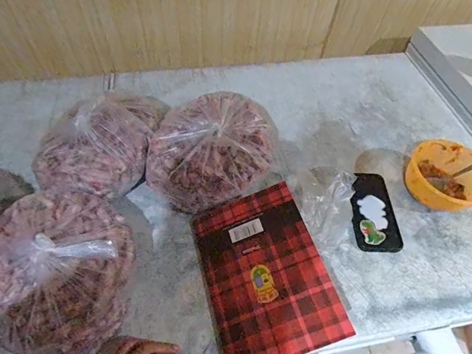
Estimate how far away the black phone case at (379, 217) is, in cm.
55.8
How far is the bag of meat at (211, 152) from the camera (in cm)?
56.3
